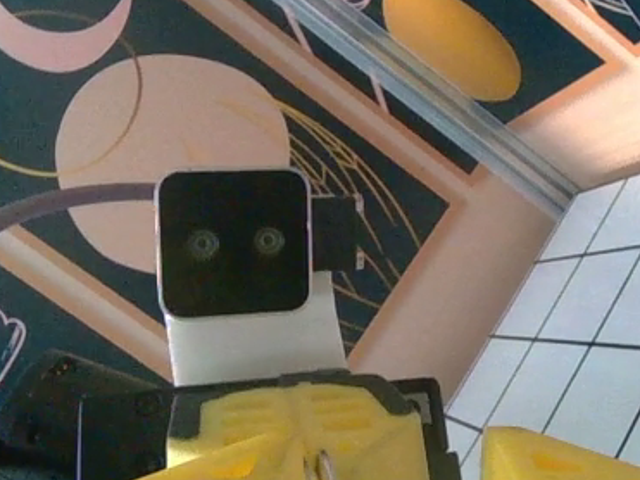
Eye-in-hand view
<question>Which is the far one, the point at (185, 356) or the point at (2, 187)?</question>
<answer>point at (2, 187)</answer>
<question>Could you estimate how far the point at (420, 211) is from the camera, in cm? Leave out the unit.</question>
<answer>80.9</answer>
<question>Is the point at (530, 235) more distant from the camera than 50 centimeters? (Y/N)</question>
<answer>Y</answer>
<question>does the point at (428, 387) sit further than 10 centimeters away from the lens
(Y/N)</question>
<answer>Y</answer>
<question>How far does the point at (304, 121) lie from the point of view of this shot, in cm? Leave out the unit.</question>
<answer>80.0</answer>
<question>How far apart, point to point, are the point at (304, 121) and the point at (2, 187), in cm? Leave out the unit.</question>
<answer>33.0</answer>
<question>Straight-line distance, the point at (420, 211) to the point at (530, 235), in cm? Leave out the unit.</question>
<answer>14.3</answer>
